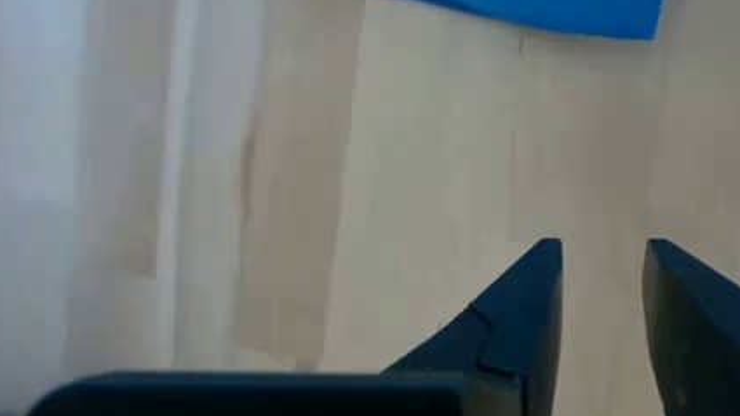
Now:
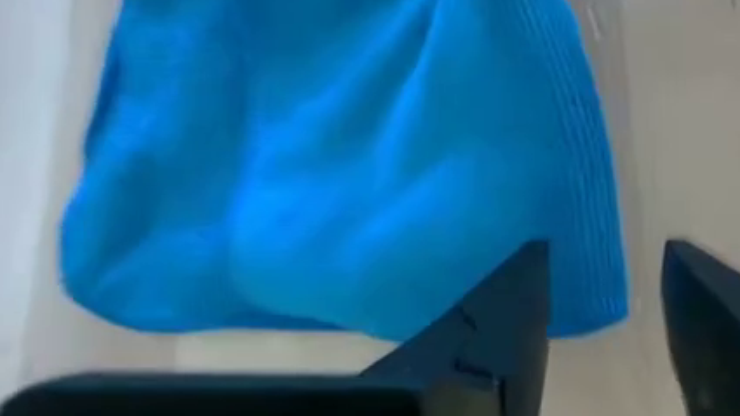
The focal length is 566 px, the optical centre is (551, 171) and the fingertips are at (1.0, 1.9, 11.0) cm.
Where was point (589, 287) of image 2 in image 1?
[636, 14]
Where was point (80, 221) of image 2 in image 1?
out of view
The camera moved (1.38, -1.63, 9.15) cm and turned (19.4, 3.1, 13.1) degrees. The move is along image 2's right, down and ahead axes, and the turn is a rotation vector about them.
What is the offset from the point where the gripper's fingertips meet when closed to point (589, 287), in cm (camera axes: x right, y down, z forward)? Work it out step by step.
Match in image 1: (636, 14)
Lens distortion: small
With the camera's turn undone = (636, 14) rotated by (-19.4, -3.1, -13.1) degrees = (588, 197)
Parallax in y = 197 − 287 = -90 px
Pixels from centre = 197 − 171 = 26 px
Depth = (focal length × move down − pixels from centre × move ahead) ÷ parallax = (566 × (-1.63) − 26 × 9.15) ÷ (-90) = (-922.58 − 237.9) ÷ (-90) = -1160.48 ÷ (-90) = 12.9 cm
Right of the camera = (x − centre x) × depth ÷ focal length = (589 − 551) × 12.9 ÷ 566 = 0.9 cm
Down from the camera = (y − centre y) × depth ÷ focal length = (287 − 171) × 12.9 ÷ 566 = 2.6 cm
Offset = (right, down, depth) − fingertips = (0.9, 2.6, 12.9) − (1.0, 1.9, 11.0) = (-0.1, 0.7, 1.9) cm
Would the fingertips close on that exact spot? no
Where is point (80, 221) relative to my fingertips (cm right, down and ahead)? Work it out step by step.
Match in image 1: out of view, so can't triangulate
Depth ≈ 17.0 cm
Right of the camera ≈ -14.4 cm
Down from the camera ≈ 1.5 cm
Offset = (right, down, depth) − fingertips = (-14.4, 1.5, 17.0) − (1.0, 1.9, 11.0) = (-15.4, -0.4, 6.0) cm
Would the fingertips close on that exact spot? no
